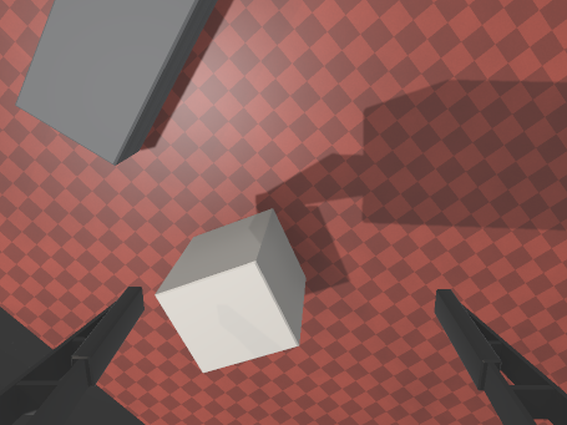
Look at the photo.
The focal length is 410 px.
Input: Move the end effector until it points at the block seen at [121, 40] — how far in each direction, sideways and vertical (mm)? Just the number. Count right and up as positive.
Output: (-73, +95)
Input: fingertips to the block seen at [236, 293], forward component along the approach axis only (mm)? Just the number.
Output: 26
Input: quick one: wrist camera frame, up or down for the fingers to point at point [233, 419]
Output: down
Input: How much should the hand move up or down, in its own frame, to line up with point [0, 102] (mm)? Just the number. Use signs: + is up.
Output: +66
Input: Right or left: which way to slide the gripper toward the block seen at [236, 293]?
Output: left
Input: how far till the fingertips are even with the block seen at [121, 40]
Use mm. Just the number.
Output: 49
